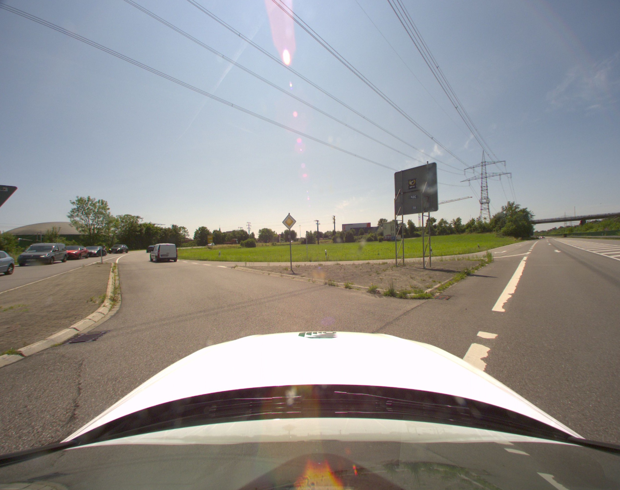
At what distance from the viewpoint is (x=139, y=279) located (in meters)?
10.9

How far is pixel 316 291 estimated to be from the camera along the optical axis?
7.36 meters

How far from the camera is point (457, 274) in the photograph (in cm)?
924

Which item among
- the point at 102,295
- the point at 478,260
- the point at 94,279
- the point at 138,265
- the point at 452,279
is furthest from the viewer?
the point at 138,265

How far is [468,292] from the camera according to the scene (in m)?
6.67

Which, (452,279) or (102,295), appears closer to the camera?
(102,295)

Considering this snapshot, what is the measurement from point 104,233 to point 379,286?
5817 centimetres

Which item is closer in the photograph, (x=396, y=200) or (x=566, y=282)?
(x=566, y=282)

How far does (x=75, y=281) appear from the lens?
32.4 ft

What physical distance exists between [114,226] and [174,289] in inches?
1989

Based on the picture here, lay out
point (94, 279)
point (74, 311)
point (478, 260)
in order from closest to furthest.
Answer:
point (74, 311)
point (94, 279)
point (478, 260)

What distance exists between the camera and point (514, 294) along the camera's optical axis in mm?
6160

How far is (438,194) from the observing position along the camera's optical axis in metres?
12.1

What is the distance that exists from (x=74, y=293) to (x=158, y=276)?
4.45 meters

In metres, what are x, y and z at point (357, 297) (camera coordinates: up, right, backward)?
(-1.49, 1.21, -6.53)

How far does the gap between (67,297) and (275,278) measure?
6.50 m

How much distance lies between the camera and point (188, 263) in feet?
66.0

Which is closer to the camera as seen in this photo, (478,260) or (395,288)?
(395,288)

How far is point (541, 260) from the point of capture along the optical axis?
46.2 ft

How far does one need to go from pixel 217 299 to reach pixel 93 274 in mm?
10668

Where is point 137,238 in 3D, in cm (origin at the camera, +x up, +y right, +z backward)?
(124, -4639, -6072)

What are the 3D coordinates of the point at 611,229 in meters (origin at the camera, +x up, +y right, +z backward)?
(3.17, 68.63, -53.61)

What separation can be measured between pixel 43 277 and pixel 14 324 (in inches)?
461
